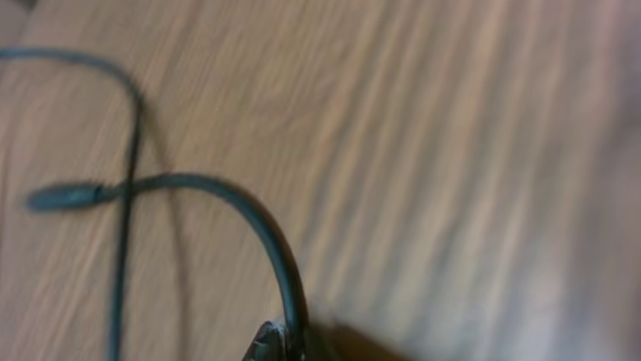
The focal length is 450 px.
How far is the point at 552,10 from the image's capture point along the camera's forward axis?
0.100m

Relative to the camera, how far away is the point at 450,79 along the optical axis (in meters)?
0.107

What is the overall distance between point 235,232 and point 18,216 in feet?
0.425

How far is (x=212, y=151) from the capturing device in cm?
14.2

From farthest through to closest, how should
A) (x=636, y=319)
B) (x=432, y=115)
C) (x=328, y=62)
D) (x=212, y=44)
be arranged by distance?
(x=212, y=44) > (x=328, y=62) > (x=432, y=115) > (x=636, y=319)

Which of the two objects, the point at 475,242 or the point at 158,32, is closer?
the point at 475,242

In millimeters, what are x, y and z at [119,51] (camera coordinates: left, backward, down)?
(88, -195, -57)

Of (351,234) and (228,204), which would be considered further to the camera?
(228,204)

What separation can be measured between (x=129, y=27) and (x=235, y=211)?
11.9 cm

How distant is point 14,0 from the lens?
27.4cm

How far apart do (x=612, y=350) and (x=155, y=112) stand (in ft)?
0.494

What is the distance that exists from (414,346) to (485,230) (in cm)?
2.7

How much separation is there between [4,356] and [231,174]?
0.391 ft

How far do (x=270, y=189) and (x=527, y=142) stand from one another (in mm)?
65

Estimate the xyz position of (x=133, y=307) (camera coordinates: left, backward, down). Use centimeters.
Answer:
(5.8, -13.8, 3.9)

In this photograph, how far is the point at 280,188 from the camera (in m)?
0.123

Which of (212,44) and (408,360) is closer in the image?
(408,360)

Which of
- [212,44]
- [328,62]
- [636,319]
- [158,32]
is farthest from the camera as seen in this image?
[158,32]

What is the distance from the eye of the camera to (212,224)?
13.2cm

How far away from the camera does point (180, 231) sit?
137 millimetres

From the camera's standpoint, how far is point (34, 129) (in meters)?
0.214

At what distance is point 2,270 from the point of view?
0.614 ft

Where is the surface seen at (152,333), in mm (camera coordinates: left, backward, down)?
(49, -130, 45)
